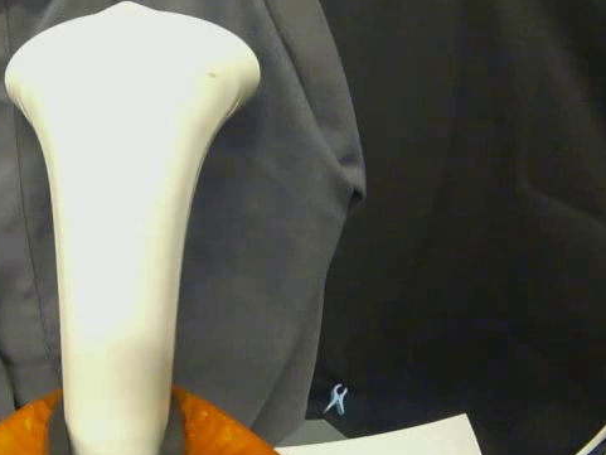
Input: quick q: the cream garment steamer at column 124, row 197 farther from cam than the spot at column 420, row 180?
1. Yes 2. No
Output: 2
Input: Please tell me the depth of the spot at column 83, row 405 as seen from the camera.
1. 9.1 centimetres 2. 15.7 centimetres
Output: 1
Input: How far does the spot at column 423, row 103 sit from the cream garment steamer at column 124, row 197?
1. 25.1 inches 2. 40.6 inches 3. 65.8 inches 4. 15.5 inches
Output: 2
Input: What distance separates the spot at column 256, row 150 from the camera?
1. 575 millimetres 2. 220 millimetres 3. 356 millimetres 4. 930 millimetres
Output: 2
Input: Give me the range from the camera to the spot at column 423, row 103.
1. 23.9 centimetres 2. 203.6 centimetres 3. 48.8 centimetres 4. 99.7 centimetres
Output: 4
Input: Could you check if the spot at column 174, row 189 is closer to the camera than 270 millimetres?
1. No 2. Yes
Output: 2
